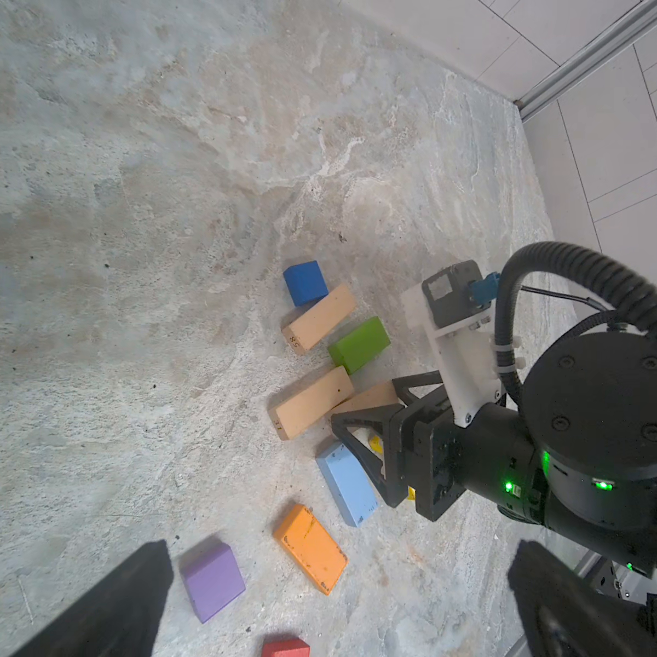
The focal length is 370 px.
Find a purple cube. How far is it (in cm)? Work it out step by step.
Position in the image: (212, 576)
Edges: (198, 558), (227, 603)
Span in pixels = √((227 − 198)² + (603 − 558)²) = 54 px
Real span ≈ 3.2 cm
Distance = focal length × real span / span in pixels = 370 × 3.2 / 54 = 21.9 cm
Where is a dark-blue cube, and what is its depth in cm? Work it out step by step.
Position in the image: (303, 277)
Edges: (298, 264), (312, 301)
Span in pixels = √((312 − 298)² + (301 − 264)²) = 40 px
Real span ≈ 3.2 cm
Distance = focal length × real span / span in pixels = 370 × 3.2 / 40 = 29.6 cm
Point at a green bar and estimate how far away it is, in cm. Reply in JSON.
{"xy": [361, 345], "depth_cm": 34.0}
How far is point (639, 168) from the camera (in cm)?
64.0
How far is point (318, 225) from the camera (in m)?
0.356
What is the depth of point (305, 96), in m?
0.381
